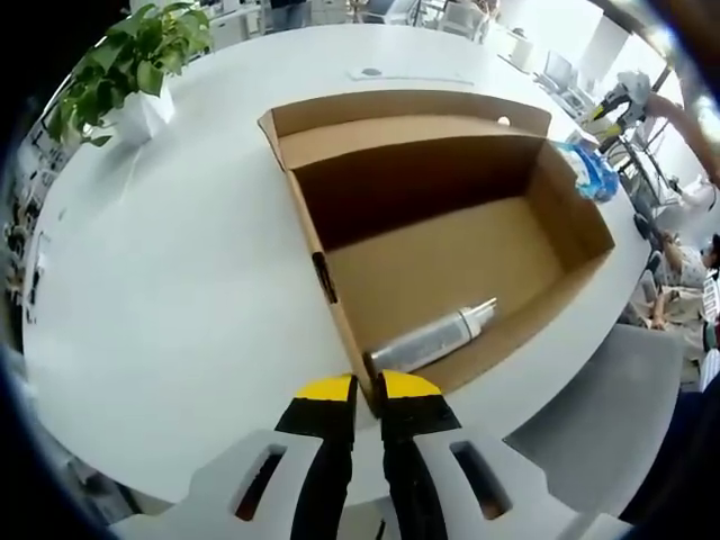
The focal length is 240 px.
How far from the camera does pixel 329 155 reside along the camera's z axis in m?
0.15

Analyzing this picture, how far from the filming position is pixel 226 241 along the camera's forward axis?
21.1 cm

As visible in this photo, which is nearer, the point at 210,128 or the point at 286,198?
the point at 286,198

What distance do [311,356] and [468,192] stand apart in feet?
0.76

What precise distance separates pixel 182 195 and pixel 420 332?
319 mm

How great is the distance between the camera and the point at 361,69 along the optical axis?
358mm

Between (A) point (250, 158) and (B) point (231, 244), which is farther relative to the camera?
(A) point (250, 158)

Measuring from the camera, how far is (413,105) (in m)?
0.27

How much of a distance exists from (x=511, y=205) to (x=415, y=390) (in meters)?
0.27

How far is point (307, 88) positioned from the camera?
12.50 inches

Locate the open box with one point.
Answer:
[338, 287]

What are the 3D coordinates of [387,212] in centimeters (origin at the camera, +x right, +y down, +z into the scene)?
(1.7, -5.2, 21.9)

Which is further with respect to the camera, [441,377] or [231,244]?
[231,244]

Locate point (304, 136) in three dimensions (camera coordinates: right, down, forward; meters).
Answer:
(-0.070, -0.141, 0.221)

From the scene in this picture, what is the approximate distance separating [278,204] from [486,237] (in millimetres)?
224

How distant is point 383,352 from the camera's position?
162 millimetres

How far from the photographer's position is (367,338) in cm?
18.8

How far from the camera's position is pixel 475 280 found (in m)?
0.21

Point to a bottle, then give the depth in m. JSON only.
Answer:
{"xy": [433, 338], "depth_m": 0.168}
